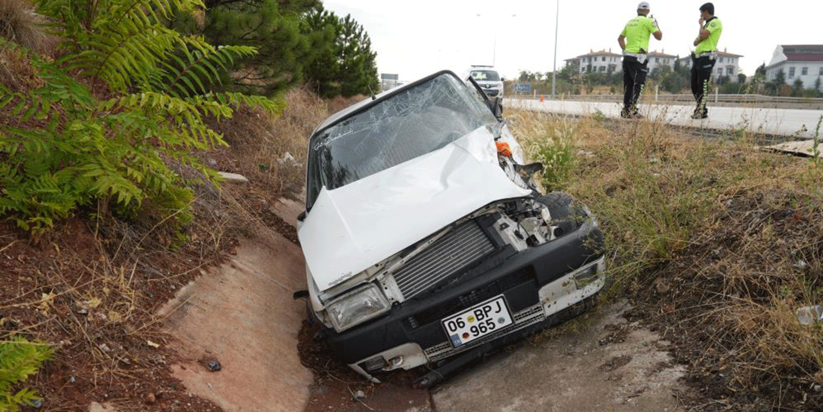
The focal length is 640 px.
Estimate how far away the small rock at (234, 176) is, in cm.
696.1
